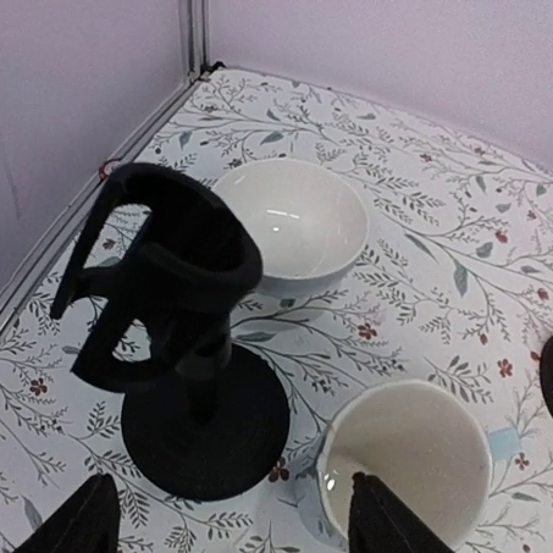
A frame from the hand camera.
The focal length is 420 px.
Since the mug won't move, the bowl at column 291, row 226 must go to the right in the image to meet it.
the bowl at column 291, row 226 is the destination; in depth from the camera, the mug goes farther
